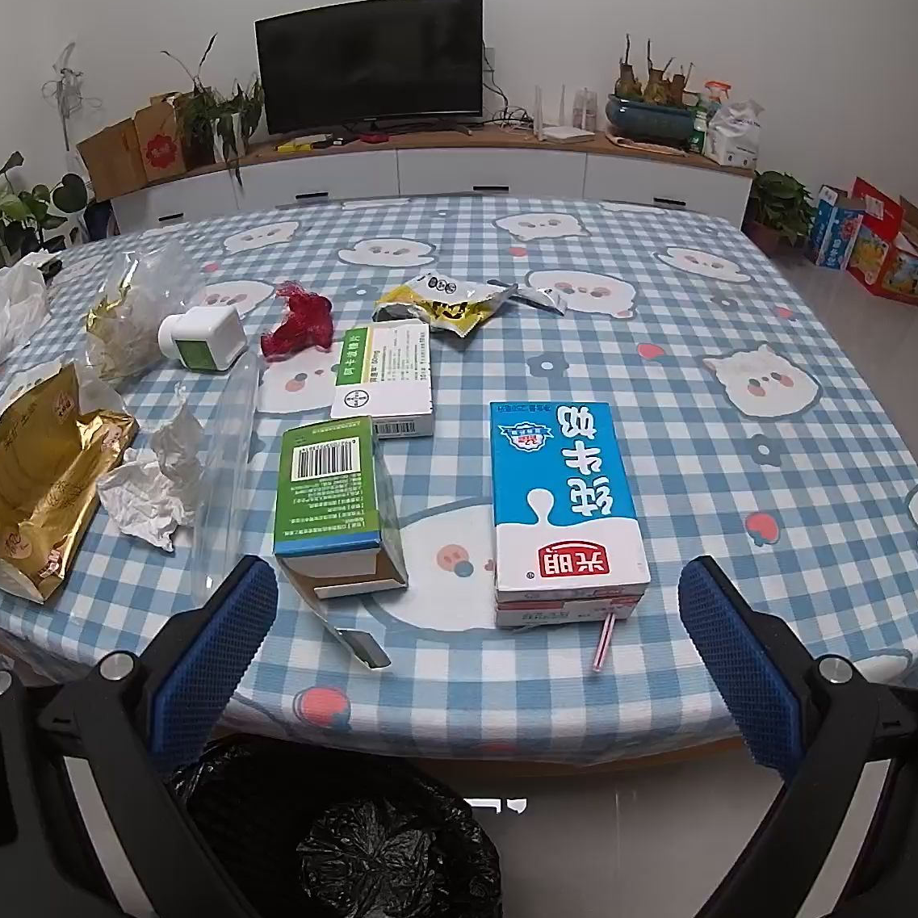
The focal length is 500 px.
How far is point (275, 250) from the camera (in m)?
0.502
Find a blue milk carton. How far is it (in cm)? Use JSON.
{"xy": [566, 527], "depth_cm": 20.9}
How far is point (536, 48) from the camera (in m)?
1.242
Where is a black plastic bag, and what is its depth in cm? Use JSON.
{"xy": [257, 797], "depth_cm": 34.8}
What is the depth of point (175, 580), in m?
0.224
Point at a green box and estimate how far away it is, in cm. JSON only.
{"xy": [333, 524], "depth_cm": 20.0}
